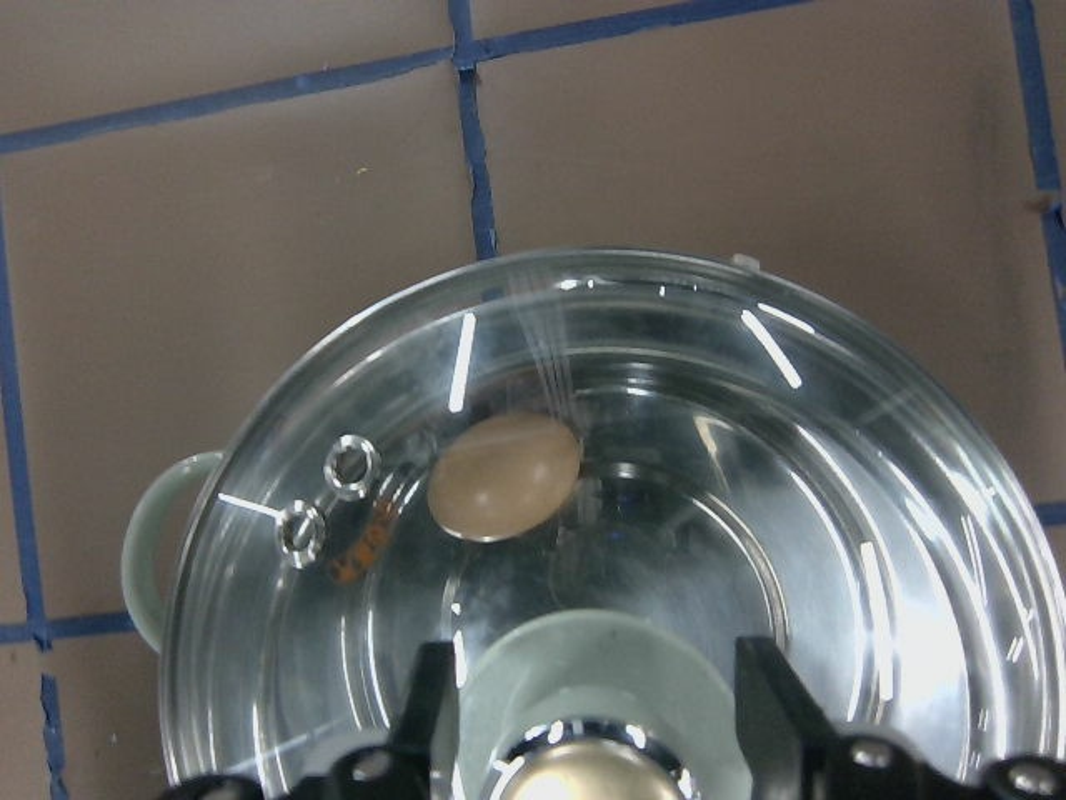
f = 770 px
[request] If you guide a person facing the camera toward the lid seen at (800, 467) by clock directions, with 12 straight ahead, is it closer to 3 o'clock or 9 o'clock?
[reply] 9 o'clock.
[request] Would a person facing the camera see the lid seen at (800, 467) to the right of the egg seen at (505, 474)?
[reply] No.
